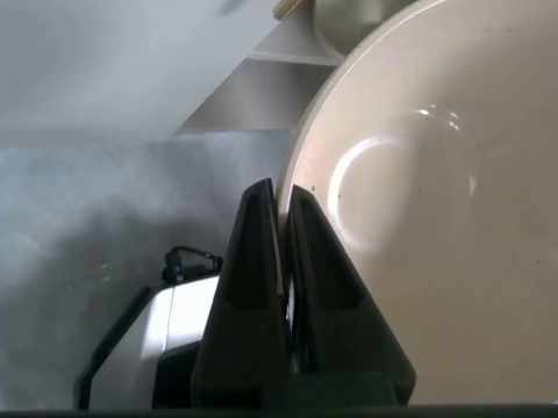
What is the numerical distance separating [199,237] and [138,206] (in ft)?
0.469

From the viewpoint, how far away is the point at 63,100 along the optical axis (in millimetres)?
392

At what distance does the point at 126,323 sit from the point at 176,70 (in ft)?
1.118

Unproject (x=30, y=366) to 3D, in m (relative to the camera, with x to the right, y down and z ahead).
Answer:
(-0.432, 0.274, 0.614)

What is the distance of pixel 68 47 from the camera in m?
0.290

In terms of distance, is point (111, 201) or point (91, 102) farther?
point (111, 201)

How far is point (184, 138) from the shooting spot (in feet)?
2.573

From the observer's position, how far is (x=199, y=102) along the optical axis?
492mm

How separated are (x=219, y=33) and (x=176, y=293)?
35.3 cm

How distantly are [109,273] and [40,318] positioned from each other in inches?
5.42

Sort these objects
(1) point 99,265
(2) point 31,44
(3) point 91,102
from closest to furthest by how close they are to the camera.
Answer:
(2) point 31,44, (3) point 91,102, (1) point 99,265

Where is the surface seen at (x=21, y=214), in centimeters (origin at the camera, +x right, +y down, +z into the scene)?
(-44.5, 0.9, 61.3)

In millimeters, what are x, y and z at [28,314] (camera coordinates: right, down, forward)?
(-435, 182, 613)

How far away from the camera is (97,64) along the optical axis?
0.329m

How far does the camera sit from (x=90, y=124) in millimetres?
490

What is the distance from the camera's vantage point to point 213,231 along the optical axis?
81.3 cm

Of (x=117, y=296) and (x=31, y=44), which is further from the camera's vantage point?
(x=117, y=296)

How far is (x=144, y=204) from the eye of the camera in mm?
734

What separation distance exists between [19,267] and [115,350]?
0.273 meters

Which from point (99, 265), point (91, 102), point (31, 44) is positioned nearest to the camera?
point (31, 44)

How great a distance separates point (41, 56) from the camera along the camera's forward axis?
0.293 m

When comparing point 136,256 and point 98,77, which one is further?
point 136,256

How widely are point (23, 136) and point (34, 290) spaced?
291 millimetres
